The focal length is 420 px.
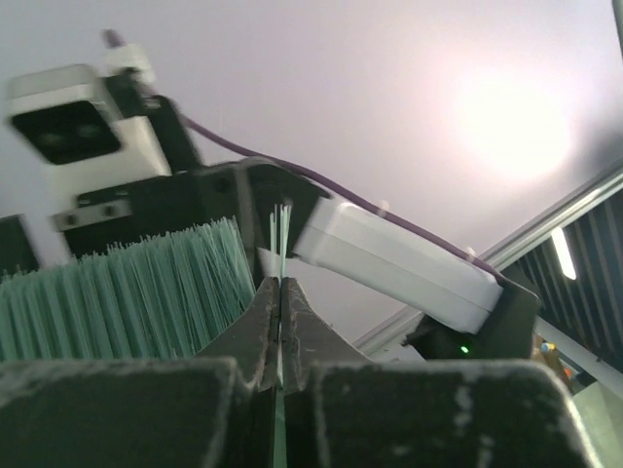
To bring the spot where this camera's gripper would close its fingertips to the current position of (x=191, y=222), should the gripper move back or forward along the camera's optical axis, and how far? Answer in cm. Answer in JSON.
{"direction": "forward", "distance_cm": 6.4}

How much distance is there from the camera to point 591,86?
0.717 metres

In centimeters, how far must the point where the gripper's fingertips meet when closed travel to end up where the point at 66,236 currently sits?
13.4

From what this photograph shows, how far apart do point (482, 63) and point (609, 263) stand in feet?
9.968

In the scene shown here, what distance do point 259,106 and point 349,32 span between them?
15.7 centimetres

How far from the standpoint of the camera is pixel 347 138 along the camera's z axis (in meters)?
0.624

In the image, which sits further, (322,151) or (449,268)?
(322,151)

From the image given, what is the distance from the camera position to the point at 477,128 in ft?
2.243

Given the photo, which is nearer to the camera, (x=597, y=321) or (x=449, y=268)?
(x=449, y=268)

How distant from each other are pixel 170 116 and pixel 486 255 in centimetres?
66.7

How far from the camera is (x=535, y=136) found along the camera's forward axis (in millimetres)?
724

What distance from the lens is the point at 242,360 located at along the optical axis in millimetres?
76

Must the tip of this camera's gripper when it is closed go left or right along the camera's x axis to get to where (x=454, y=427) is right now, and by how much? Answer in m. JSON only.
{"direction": "right", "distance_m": 0.021}

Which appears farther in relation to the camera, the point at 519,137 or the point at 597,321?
the point at 597,321

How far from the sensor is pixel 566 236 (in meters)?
3.305

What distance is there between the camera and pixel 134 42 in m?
0.495

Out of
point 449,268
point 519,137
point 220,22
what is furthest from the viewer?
point 519,137

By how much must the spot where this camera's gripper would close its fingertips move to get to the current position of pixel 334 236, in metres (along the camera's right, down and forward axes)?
(0.026, -0.017, 0.159)

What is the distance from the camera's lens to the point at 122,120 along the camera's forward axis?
205 millimetres

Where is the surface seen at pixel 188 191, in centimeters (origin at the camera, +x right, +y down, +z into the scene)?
(-6.2, -2.1, 20.8)

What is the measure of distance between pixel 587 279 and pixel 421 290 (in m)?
3.591

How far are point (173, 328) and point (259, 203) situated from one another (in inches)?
5.55

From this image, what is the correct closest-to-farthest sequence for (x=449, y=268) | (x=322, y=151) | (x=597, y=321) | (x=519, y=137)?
1. (x=449, y=268)
2. (x=322, y=151)
3. (x=519, y=137)
4. (x=597, y=321)

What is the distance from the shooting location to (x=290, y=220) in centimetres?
29.2

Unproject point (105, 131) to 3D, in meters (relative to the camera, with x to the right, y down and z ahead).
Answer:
(-0.100, -0.050, 0.198)

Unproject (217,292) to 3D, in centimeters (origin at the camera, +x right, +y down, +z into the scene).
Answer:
(-3.3, 2.0, 14.6)

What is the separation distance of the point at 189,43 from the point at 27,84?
1.236 feet
